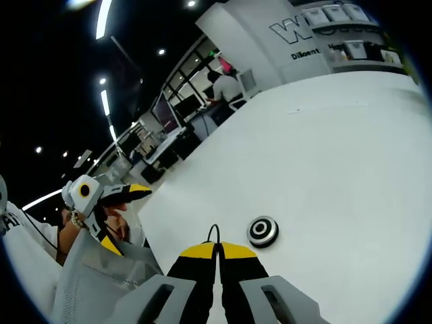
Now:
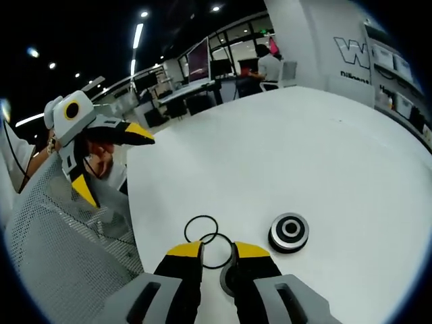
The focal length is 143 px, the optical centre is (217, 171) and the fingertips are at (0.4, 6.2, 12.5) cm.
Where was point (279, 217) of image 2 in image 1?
[251, 222]
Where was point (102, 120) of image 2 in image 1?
[109, 189]
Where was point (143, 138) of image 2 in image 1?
[143, 192]
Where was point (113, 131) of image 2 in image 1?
[121, 195]
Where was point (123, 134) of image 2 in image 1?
[129, 194]
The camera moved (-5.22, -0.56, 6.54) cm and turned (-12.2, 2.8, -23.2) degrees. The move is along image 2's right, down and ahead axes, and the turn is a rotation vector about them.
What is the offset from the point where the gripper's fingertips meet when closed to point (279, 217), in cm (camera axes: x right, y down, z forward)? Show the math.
Same point in image 1: (251, 222)
Lens distortion: too large to triangulate
Estimated depth ≈ 13.6 cm
Right of the camera ≈ 6.6 cm
Down from the camera ≈ 4.8 cm
Offset = (right, down, depth) - fingertips = (6.6, 4.8, 13.6) - (0.4, 6.2, 12.5) = (6.2, -1.4, 1.1) cm
If I closed now, would that point be between the fingertips? no
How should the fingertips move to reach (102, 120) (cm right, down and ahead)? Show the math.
Same point in image 1: (109, 189)
Lens distortion: too large to triangulate
Estimated depth ≈ 16.0 cm
Right of the camera ≈ -18.1 cm
Down from the camera ≈ -8.0 cm
Offset = (right, down, depth) - fingertips = (-18.1, -8.0, 16.0) - (0.4, 6.2, 12.5) = (-18.5, -14.2, 3.5) cm
If I closed now, would that point be between the fingertips? no
